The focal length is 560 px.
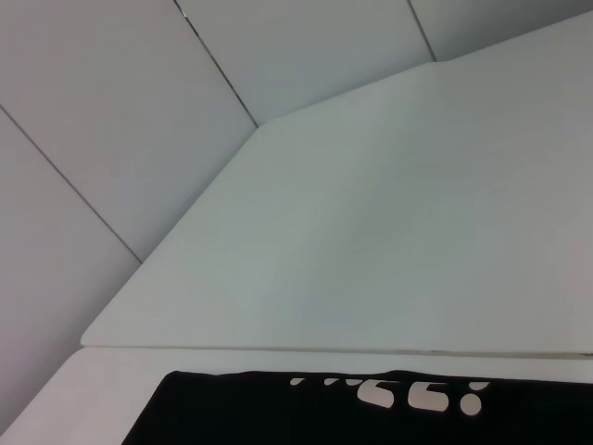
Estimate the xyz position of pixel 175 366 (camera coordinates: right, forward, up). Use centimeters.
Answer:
(-14.4, 64.4, -16.2)

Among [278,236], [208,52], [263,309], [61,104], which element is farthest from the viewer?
[208,52]

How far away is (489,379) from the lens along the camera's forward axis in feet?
1.272

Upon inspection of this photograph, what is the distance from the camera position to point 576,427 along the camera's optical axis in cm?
33.3

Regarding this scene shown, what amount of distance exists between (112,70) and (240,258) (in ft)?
1.437

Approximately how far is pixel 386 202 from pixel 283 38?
0.485m

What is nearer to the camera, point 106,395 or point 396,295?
point 396,295

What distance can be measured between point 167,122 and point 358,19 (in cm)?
39.1

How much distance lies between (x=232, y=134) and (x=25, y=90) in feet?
1.333

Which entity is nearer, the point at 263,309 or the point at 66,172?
the point at 263,309

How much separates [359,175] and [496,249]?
289mm

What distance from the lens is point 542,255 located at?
46.4 centimetres

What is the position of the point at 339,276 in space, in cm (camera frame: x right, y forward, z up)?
(4.0, 60.1, -5.6)

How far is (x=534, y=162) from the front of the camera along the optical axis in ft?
1.867

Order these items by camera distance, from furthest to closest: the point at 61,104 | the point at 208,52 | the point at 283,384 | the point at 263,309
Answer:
the point at 208,52
the point at 61,104
the point at 263,309
the point at 283,384

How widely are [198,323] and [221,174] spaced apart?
0.463 metres

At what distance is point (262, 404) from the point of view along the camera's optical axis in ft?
1.654

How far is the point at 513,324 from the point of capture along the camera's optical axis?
425 mm

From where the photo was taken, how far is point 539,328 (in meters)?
0.409

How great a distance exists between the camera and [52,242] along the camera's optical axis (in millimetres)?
878

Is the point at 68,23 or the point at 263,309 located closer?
the point at 263,309

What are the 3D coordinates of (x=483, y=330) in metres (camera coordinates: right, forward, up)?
(0.140, 0.436, -0.082)

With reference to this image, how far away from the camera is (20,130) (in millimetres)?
853
